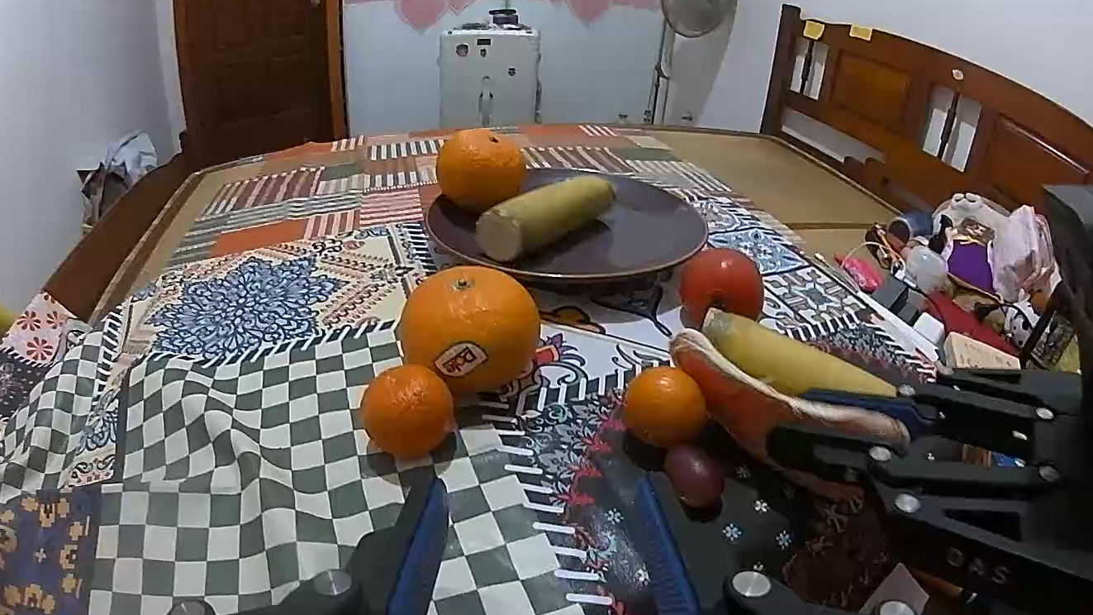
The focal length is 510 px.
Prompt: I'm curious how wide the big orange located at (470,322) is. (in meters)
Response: 0.059 meters

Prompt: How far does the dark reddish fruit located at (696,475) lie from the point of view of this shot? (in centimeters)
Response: 17.8 centimeters

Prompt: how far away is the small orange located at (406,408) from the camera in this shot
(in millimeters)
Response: 185 millimeters

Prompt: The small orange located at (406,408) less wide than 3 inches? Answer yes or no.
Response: yes

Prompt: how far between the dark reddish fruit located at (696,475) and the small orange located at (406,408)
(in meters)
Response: 0.110 meters

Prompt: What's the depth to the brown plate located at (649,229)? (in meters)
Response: 0.358 meters

